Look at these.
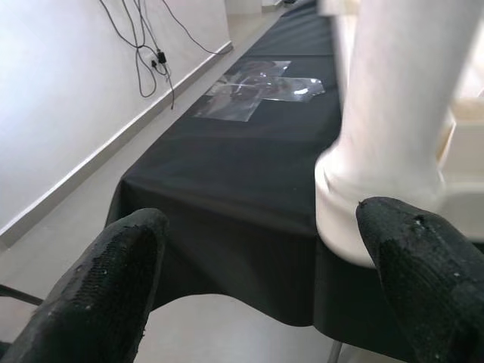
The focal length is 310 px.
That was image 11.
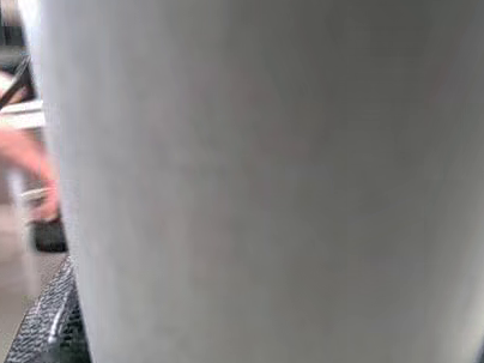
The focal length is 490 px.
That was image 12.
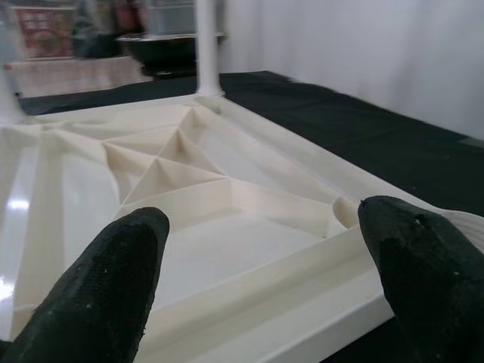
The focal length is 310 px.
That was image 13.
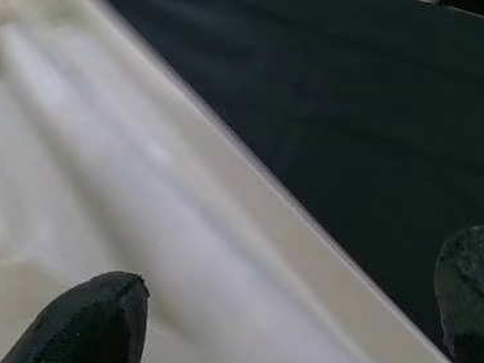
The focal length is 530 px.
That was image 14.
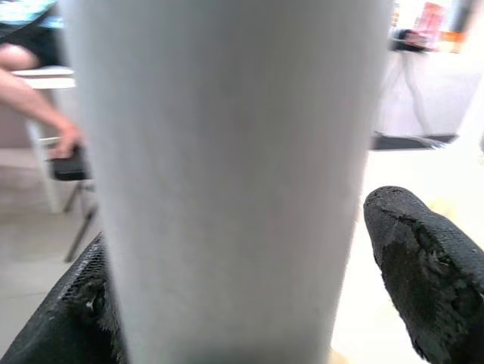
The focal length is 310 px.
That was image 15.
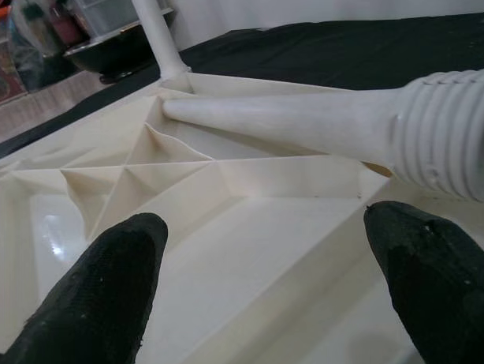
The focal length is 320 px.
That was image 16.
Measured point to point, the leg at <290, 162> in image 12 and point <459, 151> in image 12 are 1.8 cm apart.
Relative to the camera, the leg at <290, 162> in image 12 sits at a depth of 5.0 cm.
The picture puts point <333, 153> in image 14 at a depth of 33.3 cm.
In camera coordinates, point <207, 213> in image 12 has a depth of 5.2 cm.
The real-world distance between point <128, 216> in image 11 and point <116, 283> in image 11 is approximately 2.4 cm.
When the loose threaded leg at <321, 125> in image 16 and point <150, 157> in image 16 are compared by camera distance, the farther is point <150, 157> in image 16.
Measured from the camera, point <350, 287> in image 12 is 5.5 cm away.
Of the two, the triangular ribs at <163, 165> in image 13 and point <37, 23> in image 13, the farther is point <37, 23> in image 13.
